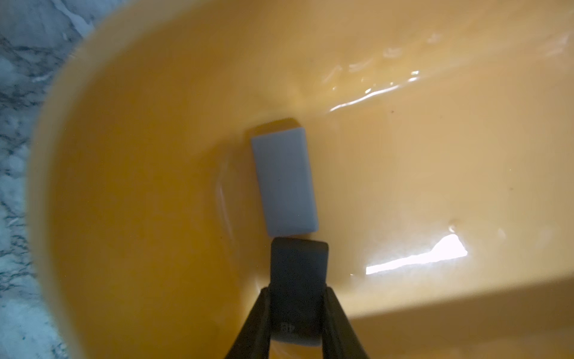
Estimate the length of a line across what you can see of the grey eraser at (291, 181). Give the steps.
Real size ≈ 2.4 cm
Edges: (259, 187), (311, 178)
Apparent size = √((311 − 259)² + (187 − 178)²) = 53 px
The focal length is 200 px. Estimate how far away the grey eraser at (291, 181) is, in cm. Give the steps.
Depth = focal length × real size / apparent size = 200 × 2.4 / 53 = 9.1 cm
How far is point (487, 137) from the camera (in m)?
0.085
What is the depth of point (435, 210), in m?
0.093
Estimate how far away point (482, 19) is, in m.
0.072
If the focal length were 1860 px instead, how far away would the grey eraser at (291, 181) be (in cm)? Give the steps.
Depth = focal length × real size / apparent size = 1860 × 2.4 / 53 = 84.2 cm
